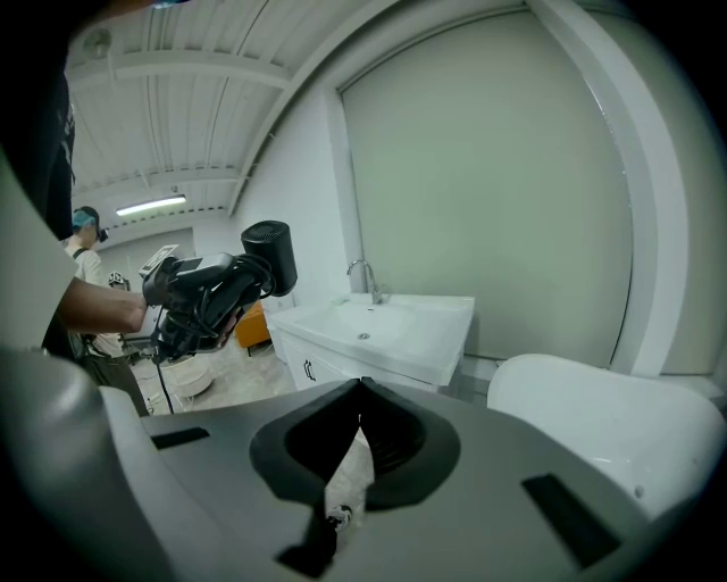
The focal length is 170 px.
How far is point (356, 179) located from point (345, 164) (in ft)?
0.425

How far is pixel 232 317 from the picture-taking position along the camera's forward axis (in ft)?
0.621

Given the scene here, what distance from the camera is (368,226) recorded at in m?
1.098

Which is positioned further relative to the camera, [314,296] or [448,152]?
[314,296]

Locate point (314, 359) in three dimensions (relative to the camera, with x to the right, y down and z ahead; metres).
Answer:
(-0.227, 0.315, 0.736)

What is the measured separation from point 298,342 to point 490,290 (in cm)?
97.3

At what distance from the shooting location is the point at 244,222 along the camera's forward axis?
265.1cm

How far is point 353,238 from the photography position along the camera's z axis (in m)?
1.120

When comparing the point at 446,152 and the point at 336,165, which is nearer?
the point at 446,152

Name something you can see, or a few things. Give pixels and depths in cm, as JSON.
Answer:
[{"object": "sink counter", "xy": [391, 325], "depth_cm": 83.4}, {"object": "dryer", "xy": [269, 257], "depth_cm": 21.4}]

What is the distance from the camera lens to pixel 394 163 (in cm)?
85.6

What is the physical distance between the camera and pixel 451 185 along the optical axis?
2.319ft

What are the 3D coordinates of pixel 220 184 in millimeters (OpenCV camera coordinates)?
(-2552, -1894, 2243)

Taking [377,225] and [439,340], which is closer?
[439,340]

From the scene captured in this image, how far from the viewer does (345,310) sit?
3.353 ft

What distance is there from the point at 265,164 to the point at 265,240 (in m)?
2.368

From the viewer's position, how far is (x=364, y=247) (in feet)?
3.818

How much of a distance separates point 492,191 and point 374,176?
0.689m
